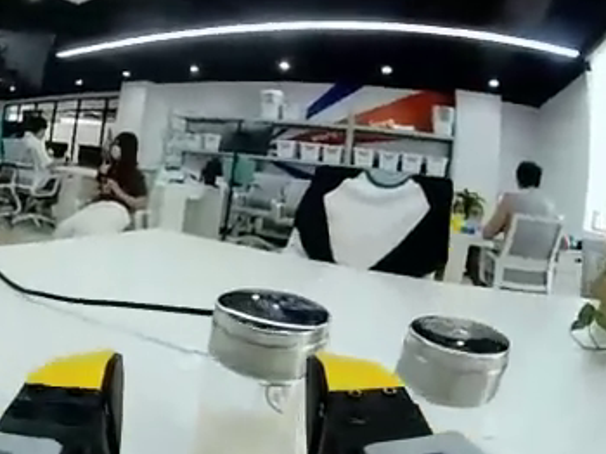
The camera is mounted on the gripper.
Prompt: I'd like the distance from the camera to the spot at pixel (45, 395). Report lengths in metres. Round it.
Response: It's 0.06 metres away.

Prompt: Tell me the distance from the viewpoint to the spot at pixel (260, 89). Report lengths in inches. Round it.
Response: Approximately 201 inches.

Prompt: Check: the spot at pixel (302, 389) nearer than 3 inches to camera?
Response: no

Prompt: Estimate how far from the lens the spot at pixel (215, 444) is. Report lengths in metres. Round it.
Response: Around 0.15 metres.

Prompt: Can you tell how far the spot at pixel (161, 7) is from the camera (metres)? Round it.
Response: Looks like 3.35 metres.

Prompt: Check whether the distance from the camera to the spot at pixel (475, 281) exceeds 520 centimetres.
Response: no

